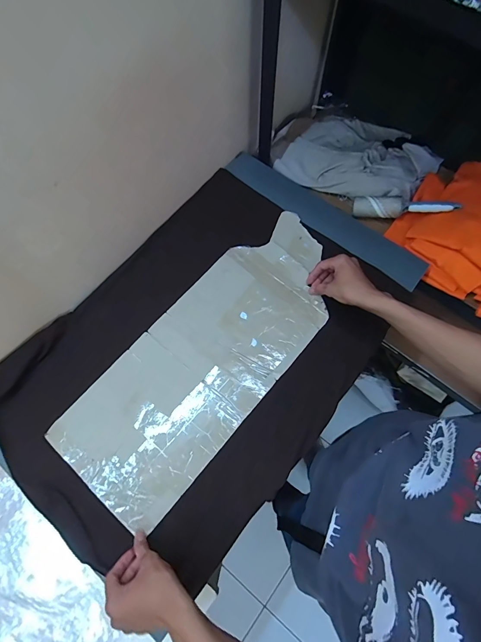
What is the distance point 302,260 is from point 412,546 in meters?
0.52

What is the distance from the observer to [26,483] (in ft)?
1.85

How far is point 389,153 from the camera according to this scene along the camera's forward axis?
847 millimetres

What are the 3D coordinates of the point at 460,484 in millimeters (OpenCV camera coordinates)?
(211, 157, 324)

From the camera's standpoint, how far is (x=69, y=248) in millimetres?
759

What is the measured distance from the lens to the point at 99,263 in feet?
2.58

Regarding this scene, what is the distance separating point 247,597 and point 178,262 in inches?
51.77

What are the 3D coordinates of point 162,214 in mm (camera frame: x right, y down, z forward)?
(-191, -259, 824)

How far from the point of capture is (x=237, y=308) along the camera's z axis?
0.68 meters

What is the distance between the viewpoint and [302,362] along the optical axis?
799 mm

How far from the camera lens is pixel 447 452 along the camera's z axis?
371 millimetres

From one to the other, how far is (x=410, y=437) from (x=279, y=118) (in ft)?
3.10

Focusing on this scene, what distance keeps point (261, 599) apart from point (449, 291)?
1.34m

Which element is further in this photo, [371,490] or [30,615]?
[30,615]

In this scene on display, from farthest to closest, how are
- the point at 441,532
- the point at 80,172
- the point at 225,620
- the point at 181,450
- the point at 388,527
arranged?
the point at 225,620 > the point at 80,172 > the point at 181,450 > the point at 388,527 > the point at 441,532

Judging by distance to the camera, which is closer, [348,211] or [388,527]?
[388,527]

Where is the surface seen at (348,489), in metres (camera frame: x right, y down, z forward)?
(0.140, 0.220, 0.440)

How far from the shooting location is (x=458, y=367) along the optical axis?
0.49 m

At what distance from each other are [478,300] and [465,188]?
0.26 meters

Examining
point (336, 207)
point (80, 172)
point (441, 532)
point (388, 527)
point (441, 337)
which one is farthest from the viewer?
point (336, 207)

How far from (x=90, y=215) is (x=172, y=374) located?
40.9 centimetres

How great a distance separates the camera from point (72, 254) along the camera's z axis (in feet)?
2.51
